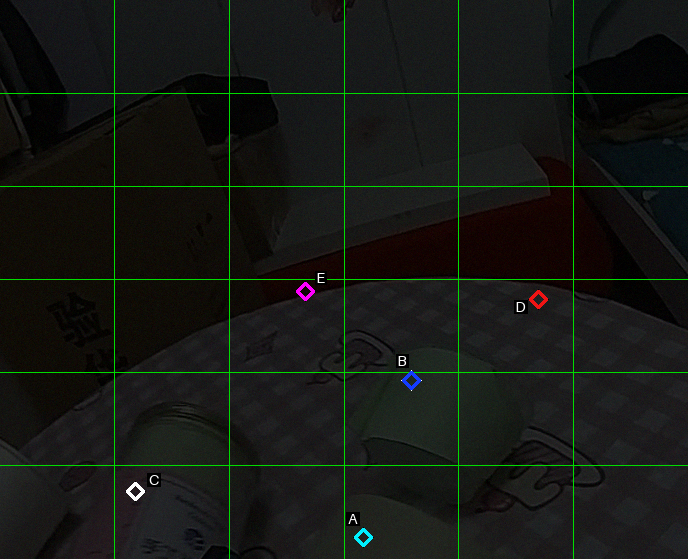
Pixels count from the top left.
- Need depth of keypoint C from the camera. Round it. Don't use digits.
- Twenty-three centimetres.
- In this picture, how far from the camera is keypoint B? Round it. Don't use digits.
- Twenty-five centimetres.
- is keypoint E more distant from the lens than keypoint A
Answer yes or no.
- Yes.
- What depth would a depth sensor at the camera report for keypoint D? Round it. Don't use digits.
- Thirty-seven centimetres.
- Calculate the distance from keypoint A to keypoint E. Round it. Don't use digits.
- One hundred twenty-three centimetres.
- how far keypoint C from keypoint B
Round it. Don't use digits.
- Twelve centimetres.
